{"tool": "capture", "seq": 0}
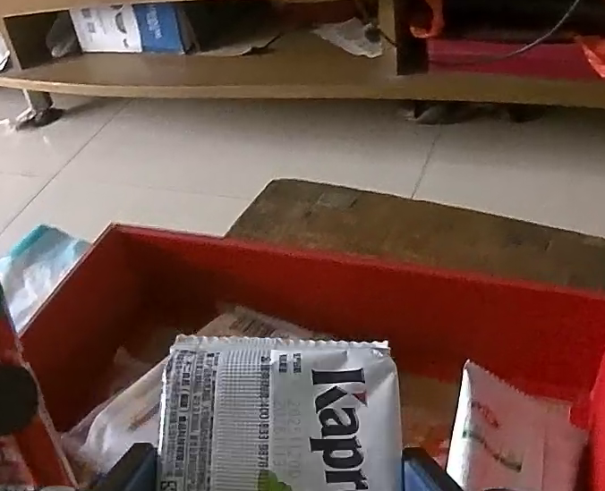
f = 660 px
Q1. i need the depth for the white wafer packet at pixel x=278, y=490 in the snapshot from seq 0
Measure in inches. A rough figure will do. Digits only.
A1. 5

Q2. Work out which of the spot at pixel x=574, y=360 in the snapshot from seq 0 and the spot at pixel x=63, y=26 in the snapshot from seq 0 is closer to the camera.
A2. spot at pixel x=574, y=360 in the snapshot from seq 0

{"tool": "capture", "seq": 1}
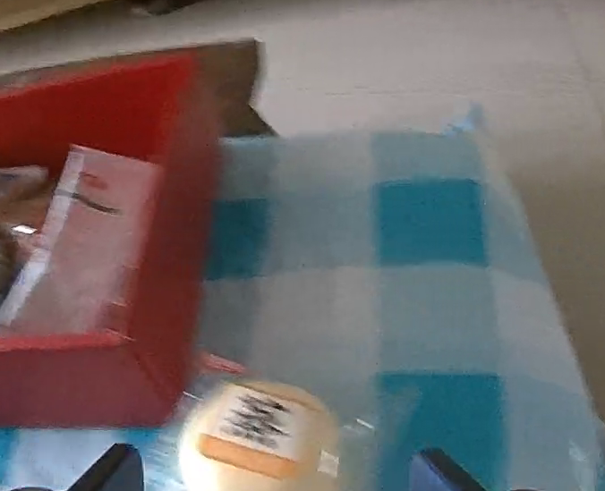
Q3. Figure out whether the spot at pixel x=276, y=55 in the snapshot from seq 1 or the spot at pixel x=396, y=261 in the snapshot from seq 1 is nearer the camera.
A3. spot at pixel x=396, y=261 in the snapshot from seq 1

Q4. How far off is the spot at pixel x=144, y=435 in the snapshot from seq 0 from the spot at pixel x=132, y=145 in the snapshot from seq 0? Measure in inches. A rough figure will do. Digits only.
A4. 35

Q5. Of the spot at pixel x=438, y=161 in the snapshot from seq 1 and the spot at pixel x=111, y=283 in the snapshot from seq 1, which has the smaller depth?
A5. spot at pixel x=111, y=283 in the snapshot from seq 1

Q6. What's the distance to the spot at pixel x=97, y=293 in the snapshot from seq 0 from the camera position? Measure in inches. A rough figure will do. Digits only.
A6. 14

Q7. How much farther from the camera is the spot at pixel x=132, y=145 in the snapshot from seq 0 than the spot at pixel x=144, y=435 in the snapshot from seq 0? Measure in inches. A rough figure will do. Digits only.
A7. 33

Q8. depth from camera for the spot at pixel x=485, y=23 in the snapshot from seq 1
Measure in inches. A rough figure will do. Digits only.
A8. 35

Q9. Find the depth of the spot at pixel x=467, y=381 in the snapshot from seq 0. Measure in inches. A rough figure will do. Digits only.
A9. 12

